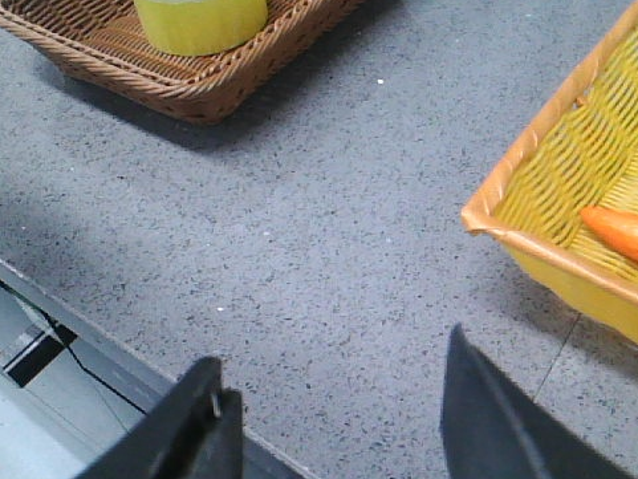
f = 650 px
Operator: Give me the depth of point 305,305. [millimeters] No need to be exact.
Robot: 389 millimeters.
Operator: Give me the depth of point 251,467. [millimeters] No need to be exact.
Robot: 386 millimeters.
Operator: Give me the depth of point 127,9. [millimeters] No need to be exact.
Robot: 614 millimeters.
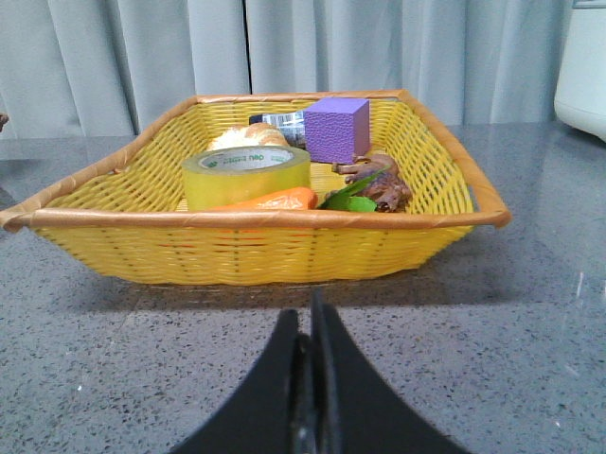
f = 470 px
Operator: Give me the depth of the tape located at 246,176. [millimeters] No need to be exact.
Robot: 354 millimeters.
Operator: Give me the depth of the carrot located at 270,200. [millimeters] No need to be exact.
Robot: 335 millimeters.
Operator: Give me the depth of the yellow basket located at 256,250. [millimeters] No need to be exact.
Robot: 282 millimeters.
